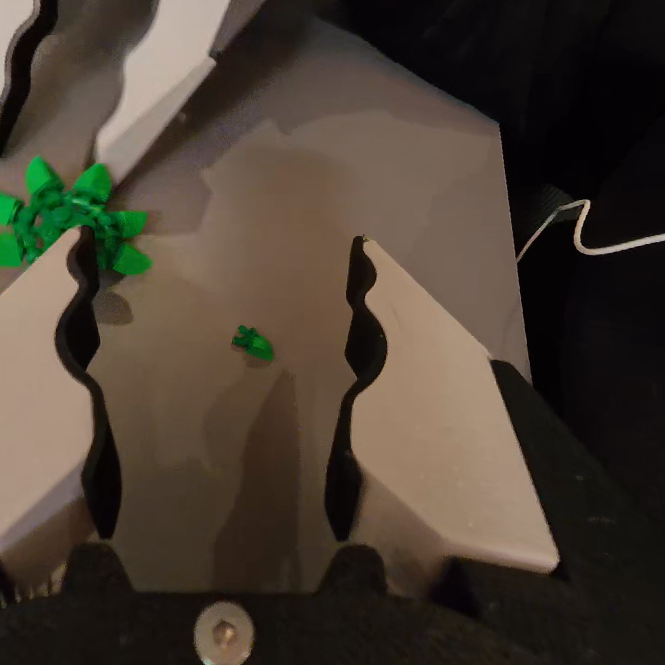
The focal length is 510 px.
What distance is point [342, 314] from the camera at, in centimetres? Point [342, 314] sits about 20.2 cm away.
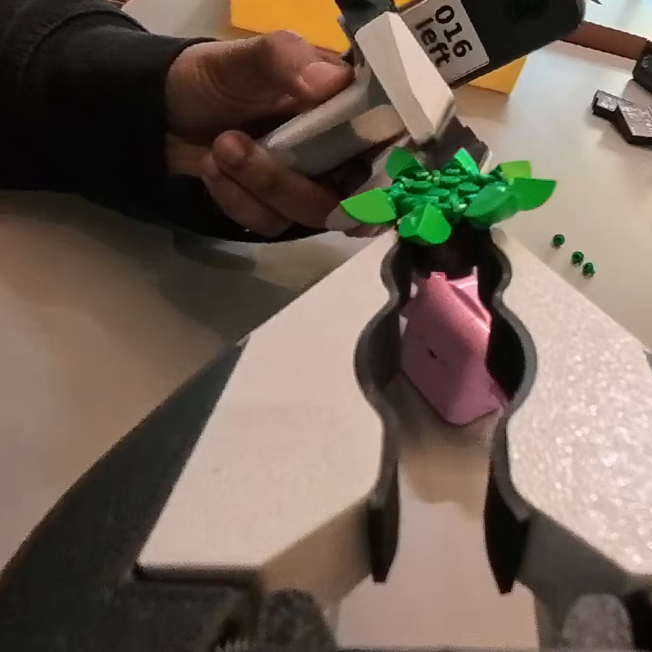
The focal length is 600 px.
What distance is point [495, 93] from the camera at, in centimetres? Point [495, 93] sits about 55.2 cm away.
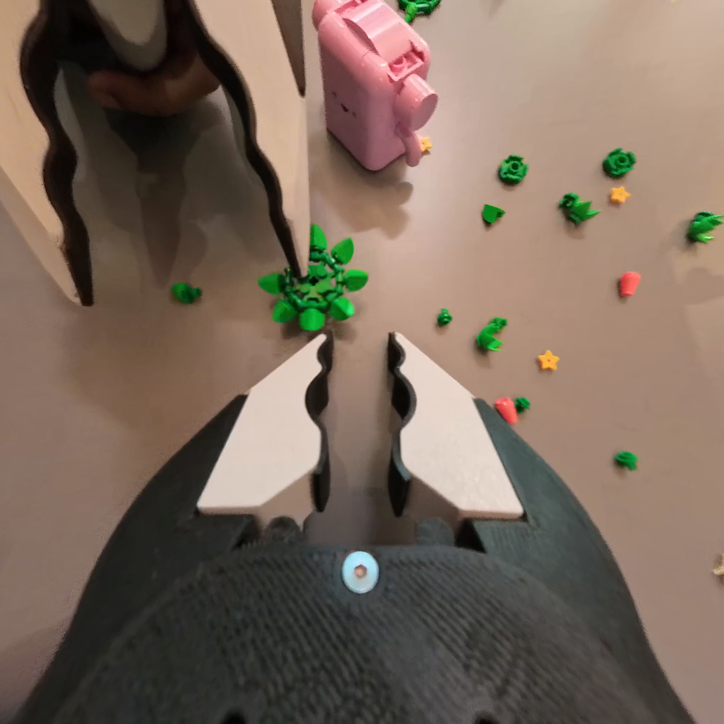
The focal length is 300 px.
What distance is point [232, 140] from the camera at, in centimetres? Point [232, 140] sits about 17.7 cm away.
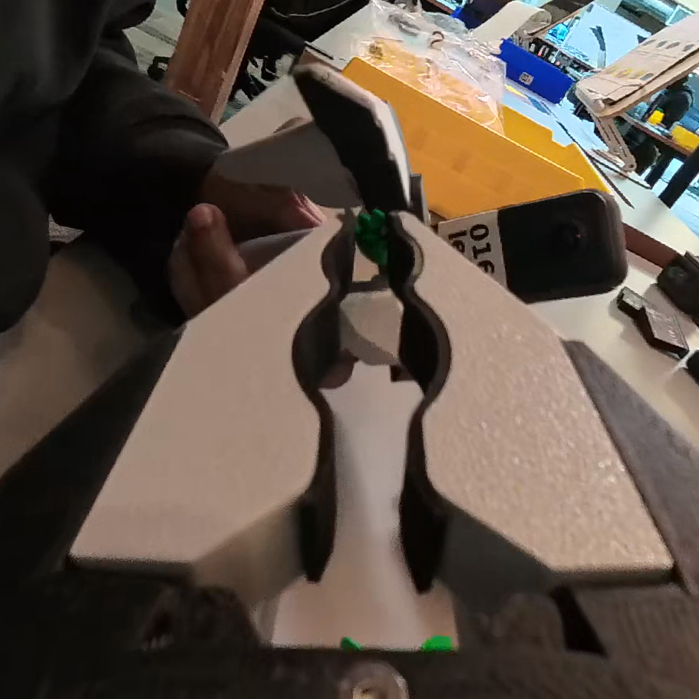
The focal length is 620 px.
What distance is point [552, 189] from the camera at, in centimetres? Point [552, 189] sits about 56.9 cm away.
